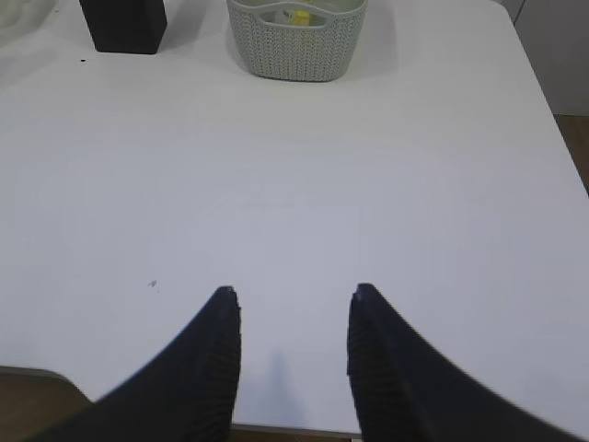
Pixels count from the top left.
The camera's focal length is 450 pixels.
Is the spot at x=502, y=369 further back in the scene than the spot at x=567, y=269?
No
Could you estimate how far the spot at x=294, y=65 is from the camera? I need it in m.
0.506 metres
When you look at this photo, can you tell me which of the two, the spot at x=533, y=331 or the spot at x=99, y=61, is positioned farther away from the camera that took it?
The spot at x=99, y=61
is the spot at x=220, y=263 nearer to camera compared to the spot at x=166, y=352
No
